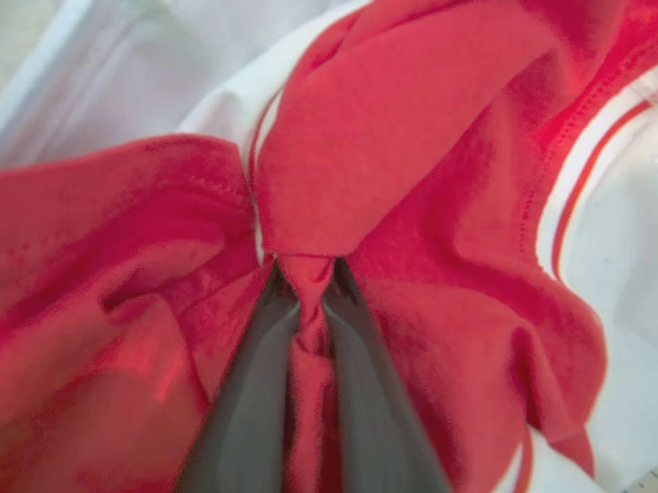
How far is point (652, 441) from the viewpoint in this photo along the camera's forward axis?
133 millimetres

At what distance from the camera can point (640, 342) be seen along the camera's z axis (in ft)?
0.418

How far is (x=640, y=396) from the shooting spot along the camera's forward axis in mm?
132

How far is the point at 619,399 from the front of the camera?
13.3cm

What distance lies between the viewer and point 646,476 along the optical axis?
5.24 inches

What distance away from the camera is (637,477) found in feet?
0.440
